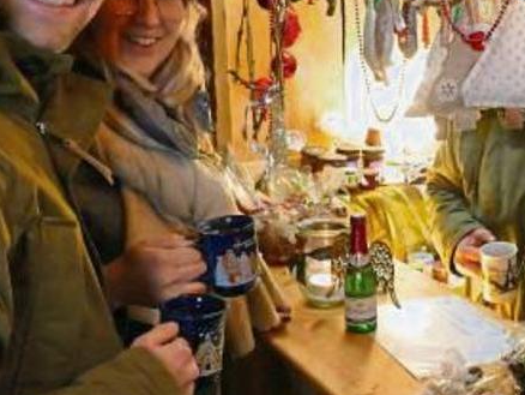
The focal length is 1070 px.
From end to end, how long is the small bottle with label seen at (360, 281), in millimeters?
It's 204 millimeters long.
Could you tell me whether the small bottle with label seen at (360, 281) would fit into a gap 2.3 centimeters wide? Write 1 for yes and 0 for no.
0
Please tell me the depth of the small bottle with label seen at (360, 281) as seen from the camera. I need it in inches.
Approximately 70.5 inches.
